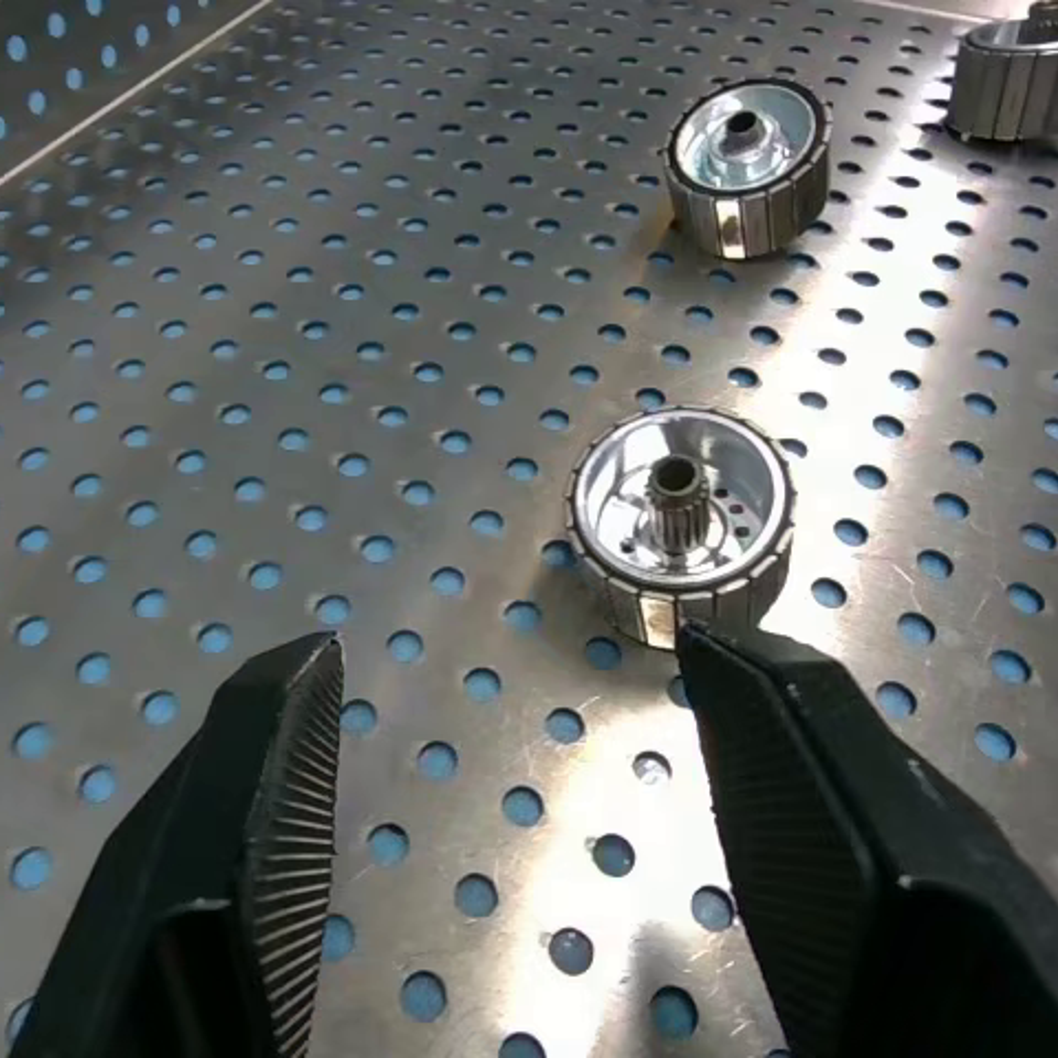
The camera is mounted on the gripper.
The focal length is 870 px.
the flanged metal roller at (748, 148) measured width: 41 mm
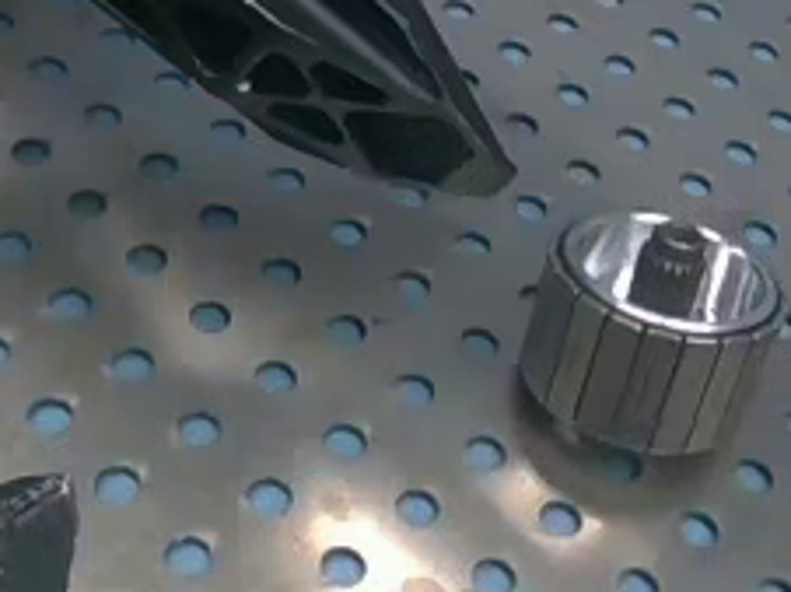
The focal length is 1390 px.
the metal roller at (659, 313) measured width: 36 mm
